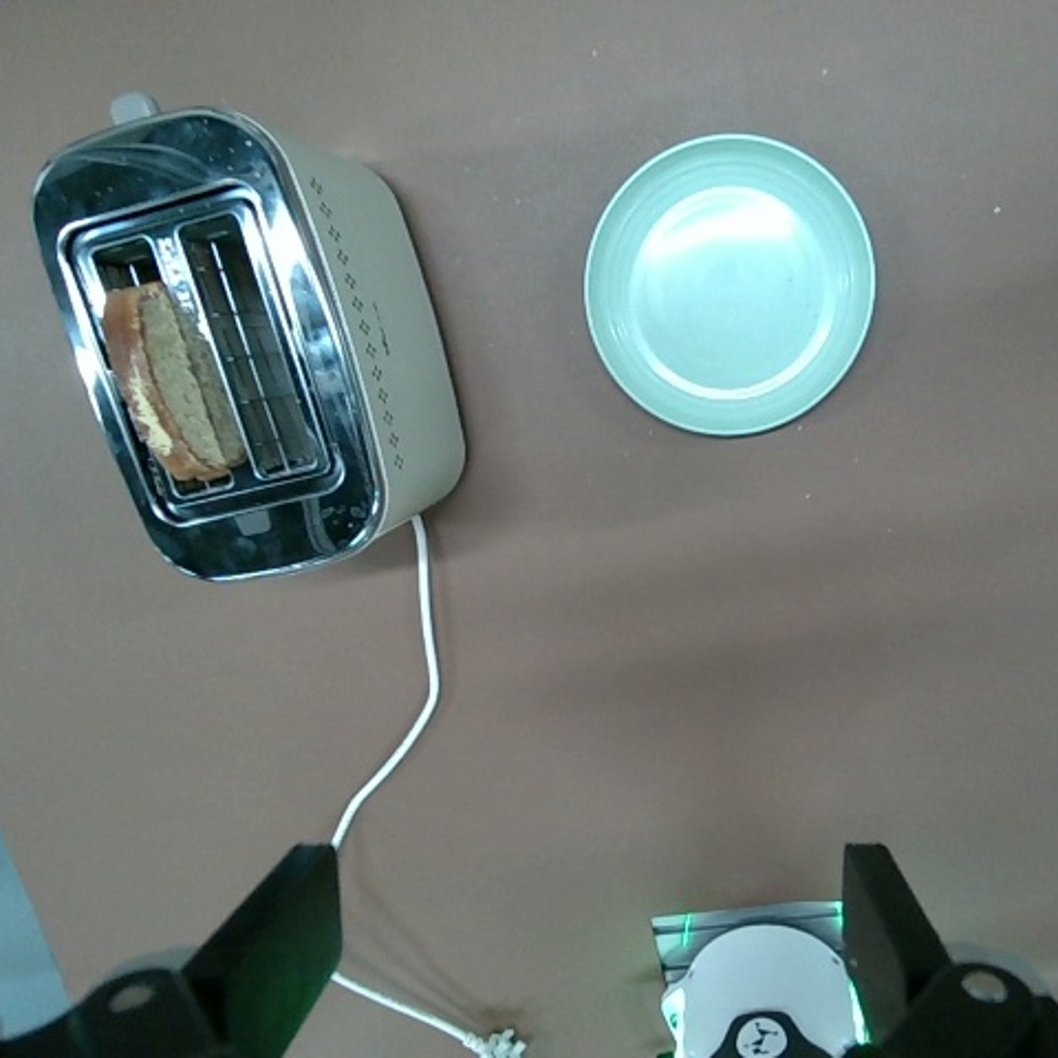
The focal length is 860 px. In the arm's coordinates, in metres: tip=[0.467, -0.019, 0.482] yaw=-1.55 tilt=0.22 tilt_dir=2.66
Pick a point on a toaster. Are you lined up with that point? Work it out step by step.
Toaster: at (276, 241)
Where the gripper would land: (703, 439)
Offset right in the picture ≈ -0.215 m
Offset up in the picture ≈ 0.137 m
Picture right, in the arm's axes = (cos(yaw), sin(yaw)) = (cos(-1.55), sin(-1.55)) = (0.021, -1.000)
Picture up, in the arm's axes = (-sin(yaw), cos(yaw)) = (1.000, 0.021)
Move = offset right · picture right + offset up · picture up = -0.215 · (0.021, -1.000) + 0.137 · (1.000, 0.021) = (0.132, 0.218) m
New position = tip + move = (0.467, -0.019) + (0.132, 0.218) = (0.599, 0.199) m
Length of the move = √(0.132² + 0.218²) = 0.255 m
Lined up (within 0.02 m)? 0.255 ≥ 0.02, so no
